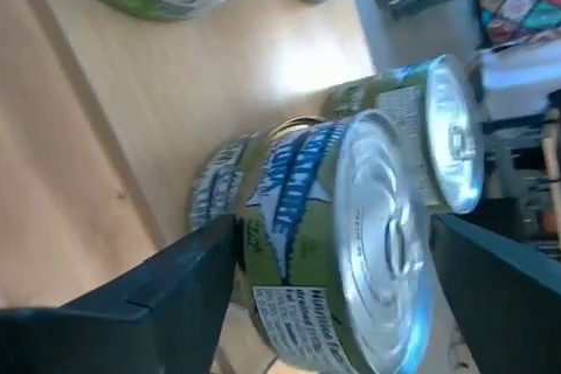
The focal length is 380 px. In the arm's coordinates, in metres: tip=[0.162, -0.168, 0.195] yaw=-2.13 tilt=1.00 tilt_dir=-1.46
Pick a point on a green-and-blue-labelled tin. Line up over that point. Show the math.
Green-and-blue-labelled tin: pixel (319, 244)
Going straight down, the gripper lands at: (66, 232)
Error right in the picture ≈ -0.010 m, after correcting for the viewing angle (in raw pixels, the point is right of the landing spot)
Error up in the picture ≈ -0.004 m
Picture right, in the arm's axes = (cos(yaw), sin(yaw)) = (cos(-2.13), sin(-2.13)) = (-0.531, -0.848)
Picture up, in the arm's axes = (-sin(yaw), cos(yaw)) = (0.848, -0.531)
Move = error right × picture right + error up × picture up = -0.010 × (-0.531, -0.848) + (-0.004) × (0.848, -0.531) = (0.002, 0.011) m
Goal = tip + move = (0.162, -0.168) + (0.002, 0.011) = (0.164, -0.157) m
Distance to move = √(0.002² + 0.011²) = 0.011 m
Lined up to begin with (within 0.02 m)? 0.011 < 0.02, so yes
